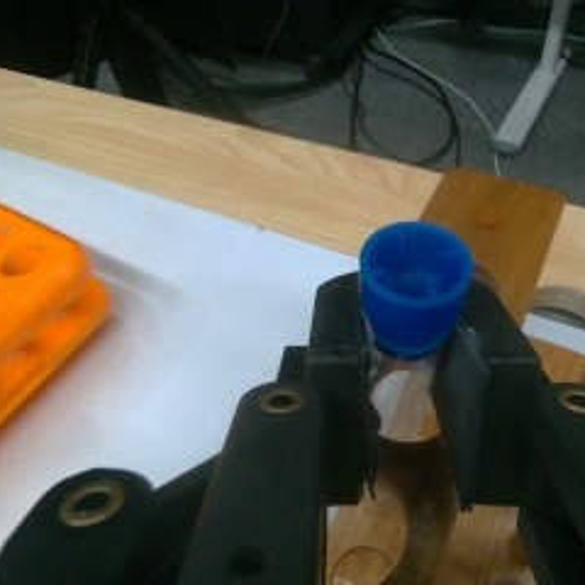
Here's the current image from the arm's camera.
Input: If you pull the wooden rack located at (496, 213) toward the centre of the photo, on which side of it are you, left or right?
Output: left
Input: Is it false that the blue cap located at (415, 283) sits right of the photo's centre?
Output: no
